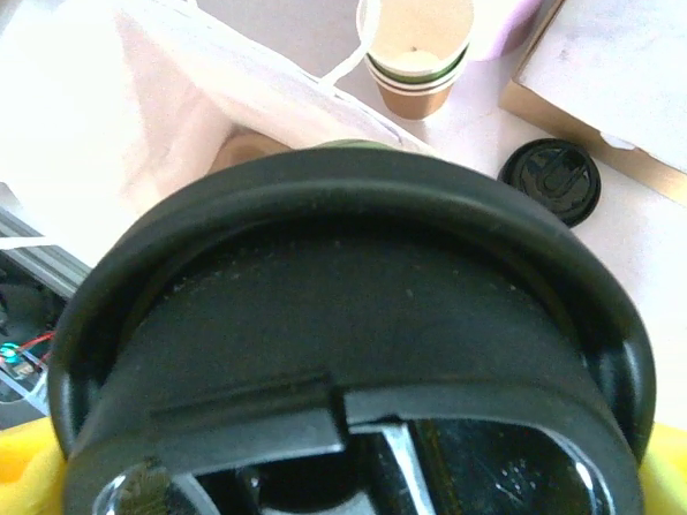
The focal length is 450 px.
(1) Please report the distance between the lens and pixel (x=246, y=151). Tell me briefly.
Solution: Approximately 0.412 m.
(2) Please report the distance between the lens and pixel (x=89, y=210). Tell me briefly.
Solution: Approximately 0.320 m.
(3) Please report the distance between the lens and pixel (x=350, y=236). Tell me briefly.
Solution: Approximately 0.064 m.
(4) Please report the distance between the lens and pixel (x=213, y=257). Tell me briefly.
Solution: Approximately 0.067 m.
(5) Please report the distance between the lens and pixel (x=492, y=142). Tell me briefly.
Solution: Approximately 0.445 m.
(6) Please report the distance between the lens and pixel (x=460, y=89). Tell me briefly.
Solution: Approximately 0.455 m.
